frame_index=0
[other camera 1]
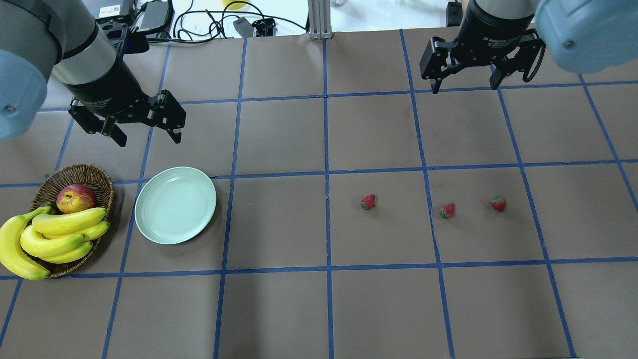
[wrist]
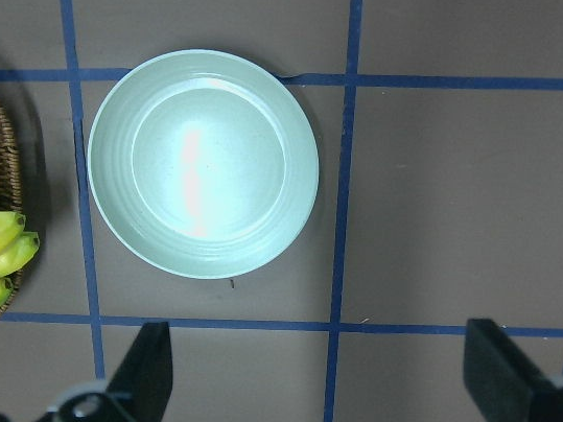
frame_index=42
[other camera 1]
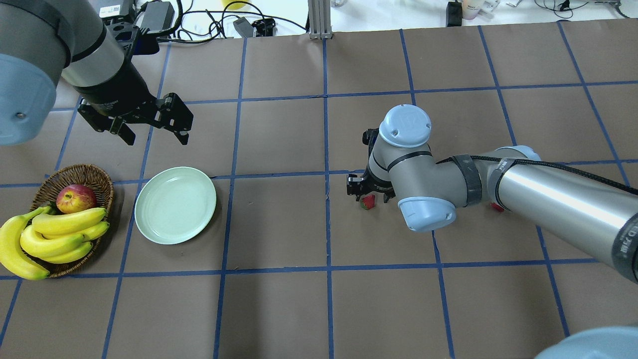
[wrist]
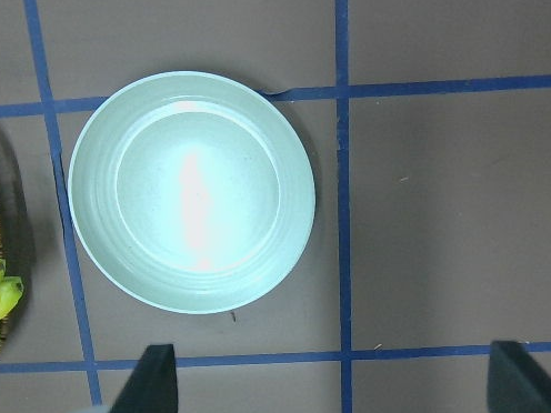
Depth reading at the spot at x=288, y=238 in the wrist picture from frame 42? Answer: 17.0 inches.
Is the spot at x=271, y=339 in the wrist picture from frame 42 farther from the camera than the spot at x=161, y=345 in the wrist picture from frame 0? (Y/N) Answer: Y.
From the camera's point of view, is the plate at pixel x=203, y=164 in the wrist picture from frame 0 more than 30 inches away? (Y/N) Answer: N.
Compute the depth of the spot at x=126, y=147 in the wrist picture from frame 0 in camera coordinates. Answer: 16.8 inches.
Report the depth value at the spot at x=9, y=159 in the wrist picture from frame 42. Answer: 17.3 inches.
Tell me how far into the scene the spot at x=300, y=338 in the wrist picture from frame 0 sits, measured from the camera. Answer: 19.2 inches.
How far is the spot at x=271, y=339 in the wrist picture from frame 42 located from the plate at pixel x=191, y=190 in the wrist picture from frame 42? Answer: 6.1 inches.
